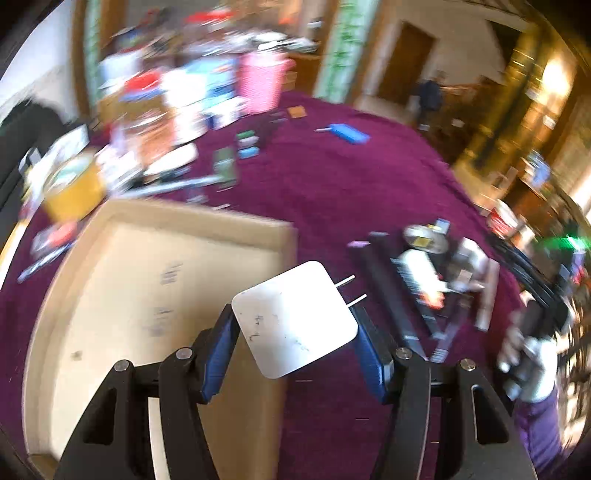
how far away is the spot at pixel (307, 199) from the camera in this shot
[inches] 11.4
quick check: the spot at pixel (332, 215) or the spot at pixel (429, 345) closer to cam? spot at pixel (429, 345)
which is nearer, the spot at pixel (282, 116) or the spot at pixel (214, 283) spot at pixel (214, 283)
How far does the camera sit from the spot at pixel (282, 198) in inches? 11.0
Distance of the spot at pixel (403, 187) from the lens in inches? 14.3
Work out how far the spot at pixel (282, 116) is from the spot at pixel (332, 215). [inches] 11.9
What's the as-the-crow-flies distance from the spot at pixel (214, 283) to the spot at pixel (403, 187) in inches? 13.7
